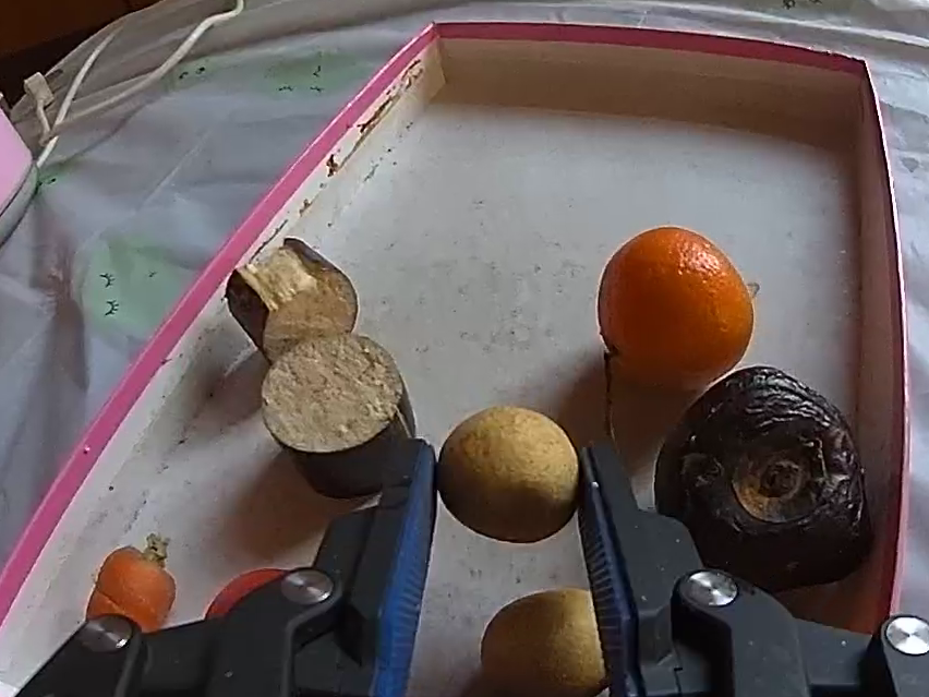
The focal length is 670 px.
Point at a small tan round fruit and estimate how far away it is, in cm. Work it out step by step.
Pixel: (510, 475)
Edges: (500, 539), (516, 407)
Size in the image = √((516 − 500)² + (539 − 407)²) = 133 px
Physical size ≈ 2.4 cm
Distance from the camera = focal length × physical size ÷ size in the image = 670 × 2.4 ÷ 133 = 12.1 cm
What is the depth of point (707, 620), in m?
0.07
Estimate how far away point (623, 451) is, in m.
0.16
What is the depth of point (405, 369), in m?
0.19
